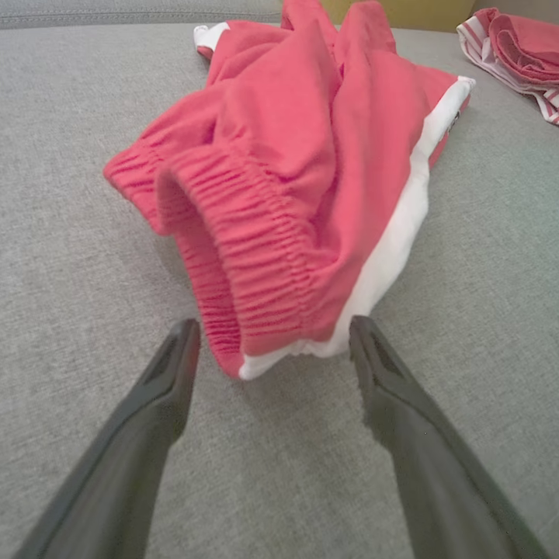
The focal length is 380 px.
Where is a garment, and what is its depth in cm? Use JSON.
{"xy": [318, 155], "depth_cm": 10.6}
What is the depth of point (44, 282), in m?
0.137
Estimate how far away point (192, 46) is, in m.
0.289
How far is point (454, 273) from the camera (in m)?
0.182
